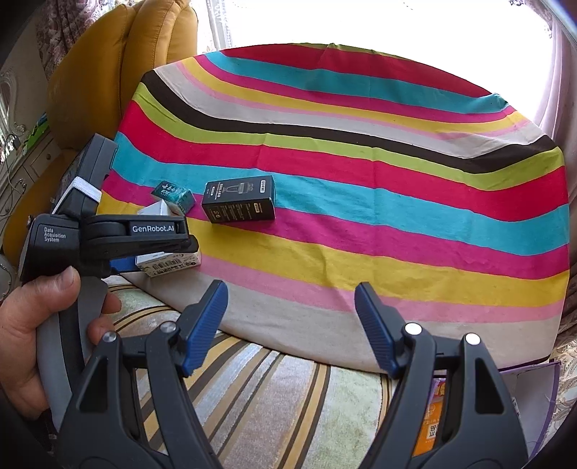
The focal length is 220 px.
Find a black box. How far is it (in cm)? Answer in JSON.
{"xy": [247, 199], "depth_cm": 23.8}
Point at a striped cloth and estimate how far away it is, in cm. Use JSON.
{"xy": [413, 184], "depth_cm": 29.6}
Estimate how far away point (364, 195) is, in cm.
28.5
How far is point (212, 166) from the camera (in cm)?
34.5
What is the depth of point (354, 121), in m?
0.417
